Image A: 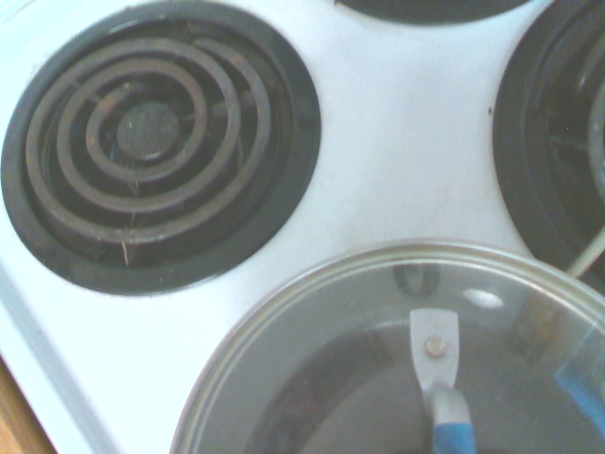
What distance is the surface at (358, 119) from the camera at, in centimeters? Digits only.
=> 31.4
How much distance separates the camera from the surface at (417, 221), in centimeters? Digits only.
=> 29.0
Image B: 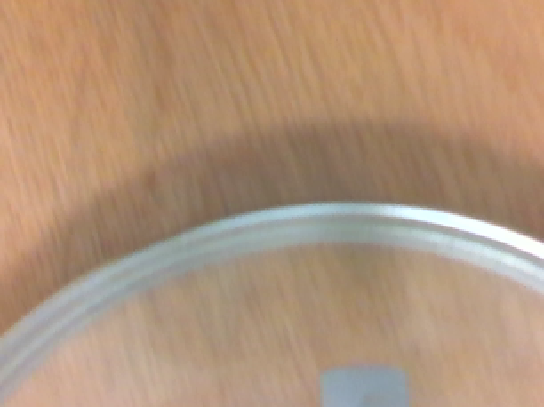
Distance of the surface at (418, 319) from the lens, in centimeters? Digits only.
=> 20.8
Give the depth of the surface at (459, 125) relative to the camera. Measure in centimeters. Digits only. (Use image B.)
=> 20.7
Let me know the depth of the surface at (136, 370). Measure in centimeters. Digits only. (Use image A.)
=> 28.1
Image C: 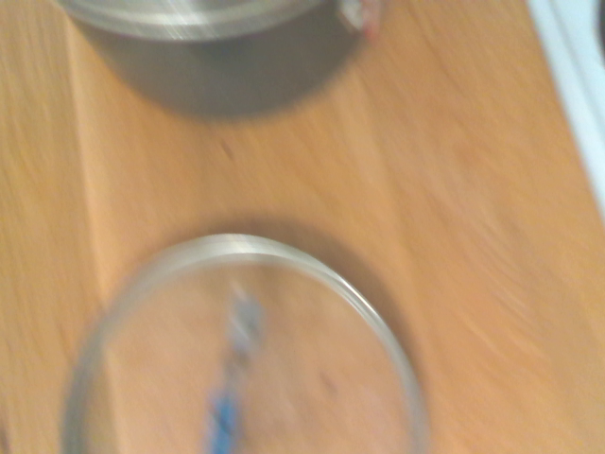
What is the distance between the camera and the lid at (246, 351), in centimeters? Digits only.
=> 29.6
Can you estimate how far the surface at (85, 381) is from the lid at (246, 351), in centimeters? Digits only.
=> 8.3
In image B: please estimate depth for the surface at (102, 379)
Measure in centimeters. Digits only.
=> 20.6
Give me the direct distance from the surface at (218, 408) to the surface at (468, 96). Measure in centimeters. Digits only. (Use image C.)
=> 20.9
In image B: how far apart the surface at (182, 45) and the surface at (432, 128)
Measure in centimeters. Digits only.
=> 5.1
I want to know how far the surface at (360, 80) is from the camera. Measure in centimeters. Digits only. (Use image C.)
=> 31.4
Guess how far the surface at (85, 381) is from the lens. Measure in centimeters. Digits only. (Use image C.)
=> 29.4
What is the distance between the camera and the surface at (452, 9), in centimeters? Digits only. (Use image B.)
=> 20.9
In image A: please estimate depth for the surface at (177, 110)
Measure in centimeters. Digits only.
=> 32.2
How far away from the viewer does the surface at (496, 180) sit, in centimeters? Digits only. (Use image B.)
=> 20.7
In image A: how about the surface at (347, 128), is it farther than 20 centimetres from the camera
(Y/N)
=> Y
